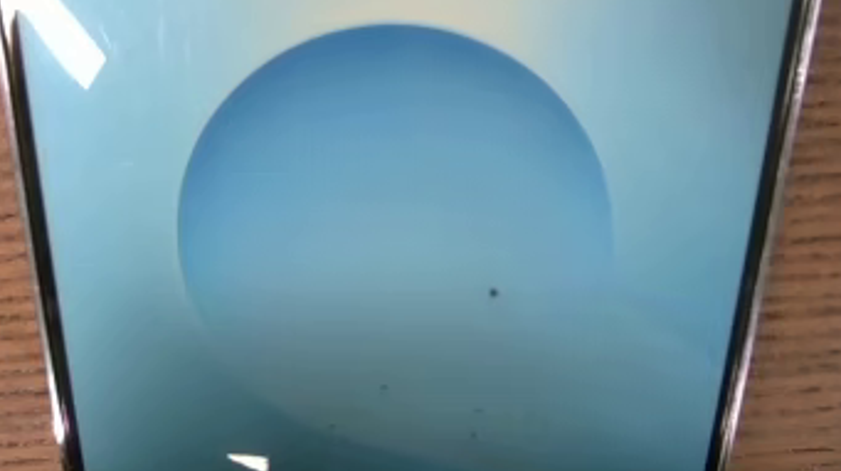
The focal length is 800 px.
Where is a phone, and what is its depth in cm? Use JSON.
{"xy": [403, 43], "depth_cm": 7.0}
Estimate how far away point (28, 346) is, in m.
0.09
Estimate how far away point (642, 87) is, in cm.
7.2
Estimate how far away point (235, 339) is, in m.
0.08
